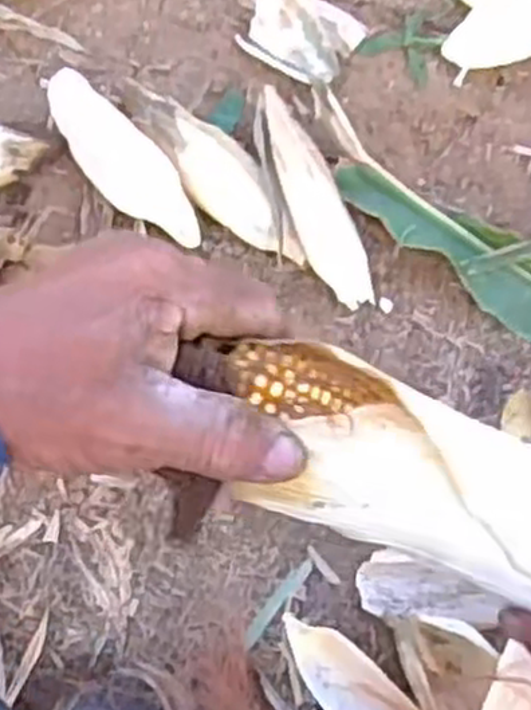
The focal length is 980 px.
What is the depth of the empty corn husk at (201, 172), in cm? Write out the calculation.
Edge pixels: (145, 87), (265, 252)
True span ≈ 19.0 cm
Apparent span = sqrt((265 - 145)^2 + (252 - 87)^2) = 204 px
Depth = focal length * true span / apparent span = 980 * 19.0 / 204 = 91.3 cm
